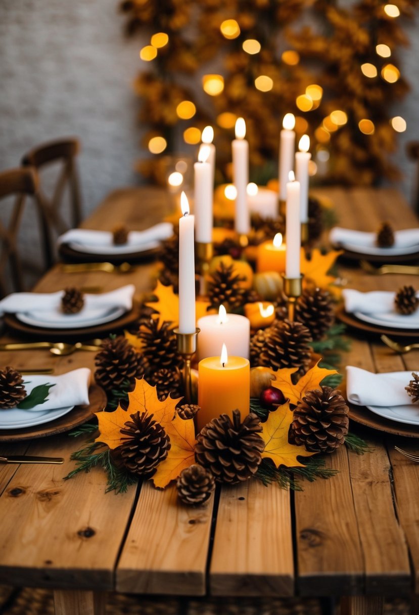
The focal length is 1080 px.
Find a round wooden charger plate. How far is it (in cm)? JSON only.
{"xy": [102, 257], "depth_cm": 255.2}
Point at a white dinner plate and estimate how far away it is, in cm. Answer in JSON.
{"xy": [71, 318], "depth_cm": 207.7}
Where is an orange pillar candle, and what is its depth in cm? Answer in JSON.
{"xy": [222, 387], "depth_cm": 154.0}
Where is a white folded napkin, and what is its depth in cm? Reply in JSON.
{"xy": [107, 236], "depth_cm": 264.4}
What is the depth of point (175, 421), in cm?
153.5
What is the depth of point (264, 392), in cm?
165.5
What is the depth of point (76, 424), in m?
1.641
